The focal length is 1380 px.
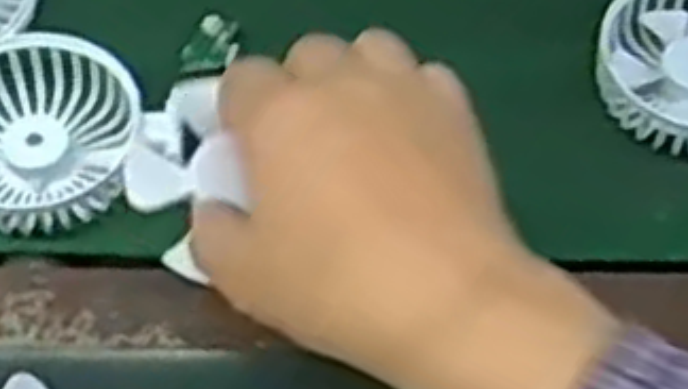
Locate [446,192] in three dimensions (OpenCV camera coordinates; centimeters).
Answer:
(2.8, -0.1, 37.2)

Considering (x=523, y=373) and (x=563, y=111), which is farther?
(x=563, y=111)

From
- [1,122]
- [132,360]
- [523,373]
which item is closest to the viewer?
[523,373]

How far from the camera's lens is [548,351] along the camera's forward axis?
0.345 meters

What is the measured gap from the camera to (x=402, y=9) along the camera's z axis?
2.172 feet

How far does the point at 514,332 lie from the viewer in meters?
0.349

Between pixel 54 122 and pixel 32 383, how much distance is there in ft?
0.416

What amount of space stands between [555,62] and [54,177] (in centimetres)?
23.1

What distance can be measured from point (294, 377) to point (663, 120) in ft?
0.678

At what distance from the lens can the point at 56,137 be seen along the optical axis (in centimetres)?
59.3

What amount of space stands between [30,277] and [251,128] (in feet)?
0.648

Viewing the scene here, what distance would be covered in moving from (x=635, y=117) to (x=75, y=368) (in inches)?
10.52

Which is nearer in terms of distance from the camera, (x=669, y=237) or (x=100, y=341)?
(x=100, y=341)

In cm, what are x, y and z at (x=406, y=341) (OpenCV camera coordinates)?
(1.6, 3.8, 35.9)

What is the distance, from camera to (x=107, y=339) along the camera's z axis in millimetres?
549

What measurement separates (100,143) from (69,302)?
0.072 m

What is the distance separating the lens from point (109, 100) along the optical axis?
0.601m

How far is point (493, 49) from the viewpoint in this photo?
2.109 ft

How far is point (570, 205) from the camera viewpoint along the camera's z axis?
0.614 m

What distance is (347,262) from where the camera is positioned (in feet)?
1.192

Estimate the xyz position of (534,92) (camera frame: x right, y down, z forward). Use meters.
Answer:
(0.087, -0.046, 0.630)

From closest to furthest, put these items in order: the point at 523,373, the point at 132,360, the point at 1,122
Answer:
the point at 523,373
the point at 132,360
the point at 1,122

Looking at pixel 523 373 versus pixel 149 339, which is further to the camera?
pixel 149 339
